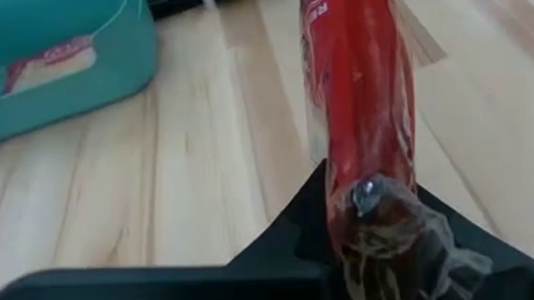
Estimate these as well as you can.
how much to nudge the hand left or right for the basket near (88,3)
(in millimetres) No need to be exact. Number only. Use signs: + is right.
-245

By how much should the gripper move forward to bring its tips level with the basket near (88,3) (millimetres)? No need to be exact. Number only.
363

